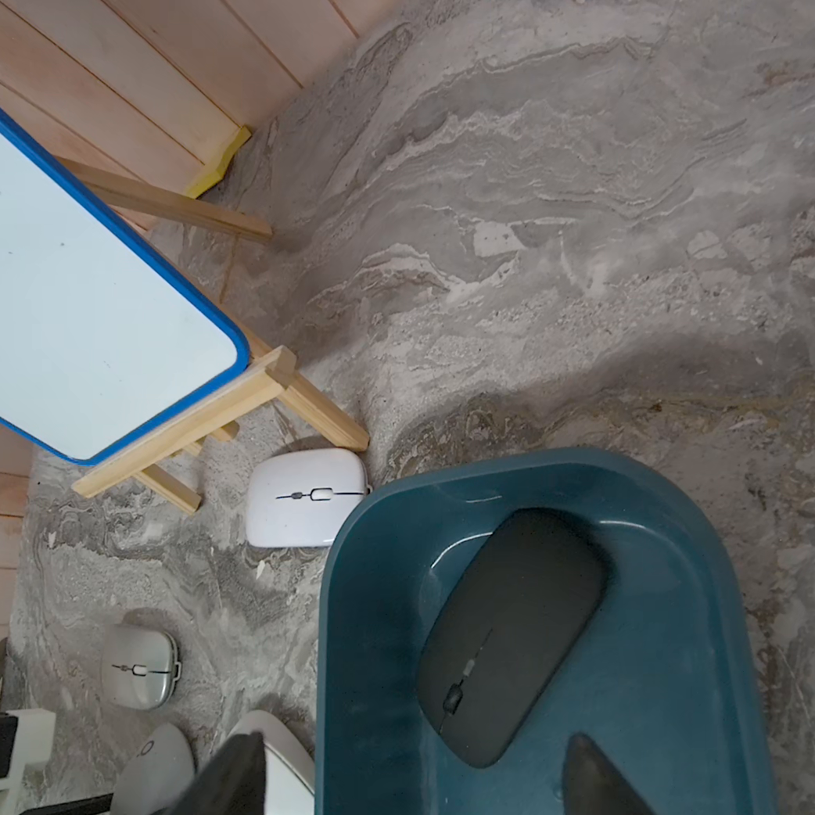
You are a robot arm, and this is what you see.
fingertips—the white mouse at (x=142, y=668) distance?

15.8 inches in a straight line.

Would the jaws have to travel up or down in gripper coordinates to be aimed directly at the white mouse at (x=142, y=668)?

In the gripper frame, the vertical direction toward the white mouse at (x=142, y=668) is down.

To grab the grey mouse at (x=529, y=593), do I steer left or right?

Should be right.

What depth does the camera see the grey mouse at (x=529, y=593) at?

The grey mouse at (x=529, y=593) sits about 9.1 inches away.

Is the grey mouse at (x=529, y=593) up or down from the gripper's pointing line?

For pointing at the grey mouse at (x=529, y=593), the required vertical shift in the gripper frame is down.

